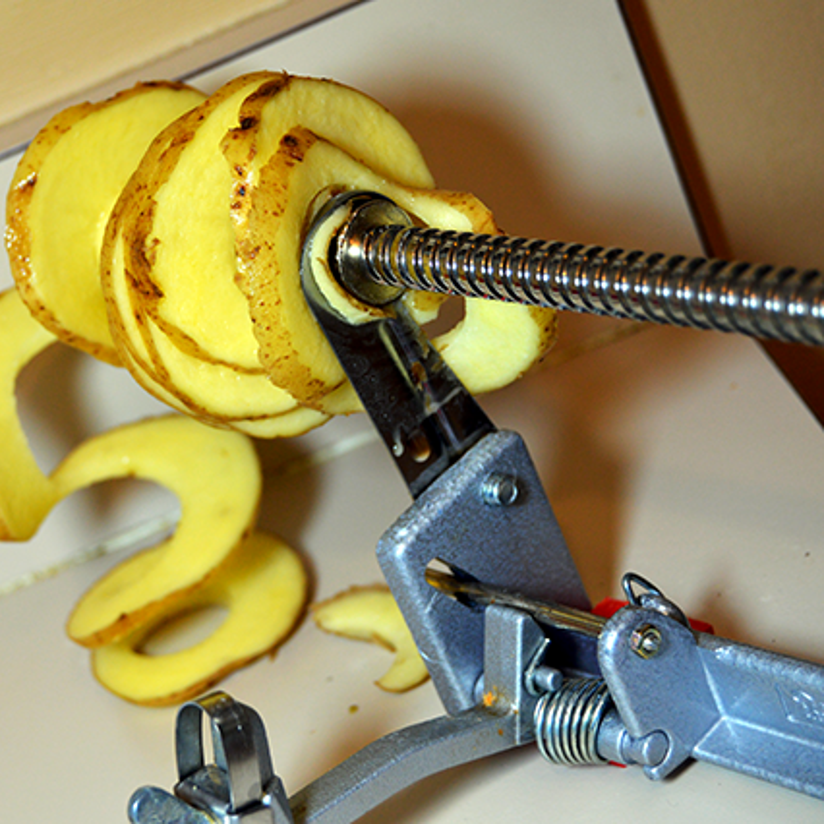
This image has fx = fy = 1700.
Operator: Tell me how wide the coiled metal spring near (573,722) is.
Robot: Approximately 18 mm
Operator: I want to know how far the spiral cut potato near (198,339) is from the camera.
Robot: Approximately 367 mm
Operator: Give me the width of the potato slice near (283,294), please.
Robot: Approximately 48 mm
Operator: I'd like the distance from the camera to the potato slice near (283,294).
Robot: Approximately 345 mm
Operator: Give me a length estimate for the potato slice near (283,294).
Robot: Approximately 69 mm
